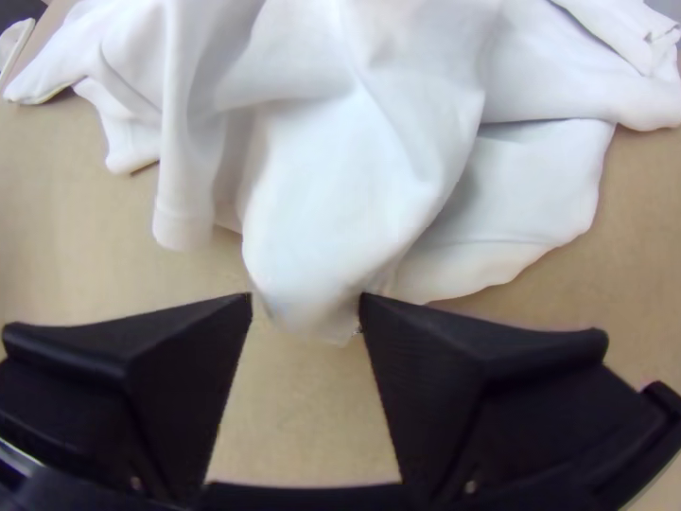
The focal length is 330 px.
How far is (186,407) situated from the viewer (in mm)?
57

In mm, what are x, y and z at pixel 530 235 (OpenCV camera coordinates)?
(77, -6, 116)

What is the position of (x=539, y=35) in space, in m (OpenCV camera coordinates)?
(0.106, -0.106, 0.114)

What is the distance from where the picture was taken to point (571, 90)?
11.0 cm

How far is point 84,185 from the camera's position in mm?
185

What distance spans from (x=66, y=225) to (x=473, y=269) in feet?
0.897

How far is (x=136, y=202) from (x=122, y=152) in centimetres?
3.7

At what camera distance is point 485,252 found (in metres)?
0.120

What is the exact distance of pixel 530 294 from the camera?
0.136 meters

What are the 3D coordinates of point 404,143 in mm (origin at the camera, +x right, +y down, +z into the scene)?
(20, -34, 96)

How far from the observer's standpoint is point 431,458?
0.191 ft

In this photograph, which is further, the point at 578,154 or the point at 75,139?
the point at 75,139

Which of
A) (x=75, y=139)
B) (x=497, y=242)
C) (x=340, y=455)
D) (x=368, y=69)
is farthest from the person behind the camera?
(x=75, y=139)

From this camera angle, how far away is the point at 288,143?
108 mm

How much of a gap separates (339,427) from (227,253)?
106 mm

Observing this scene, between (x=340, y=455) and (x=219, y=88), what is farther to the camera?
(x=340, y=455)

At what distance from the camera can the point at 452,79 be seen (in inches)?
3.60

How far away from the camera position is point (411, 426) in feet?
0.225

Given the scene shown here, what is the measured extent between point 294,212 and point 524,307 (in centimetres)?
11.5

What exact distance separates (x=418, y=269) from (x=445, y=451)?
77mm

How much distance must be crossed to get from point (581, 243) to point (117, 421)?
0.605 ft

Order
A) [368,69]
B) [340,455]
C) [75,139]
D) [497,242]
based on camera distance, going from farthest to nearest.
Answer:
[75,139], [340,455], [497,242], [368,69]

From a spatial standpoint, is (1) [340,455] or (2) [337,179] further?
(1) [340,455]
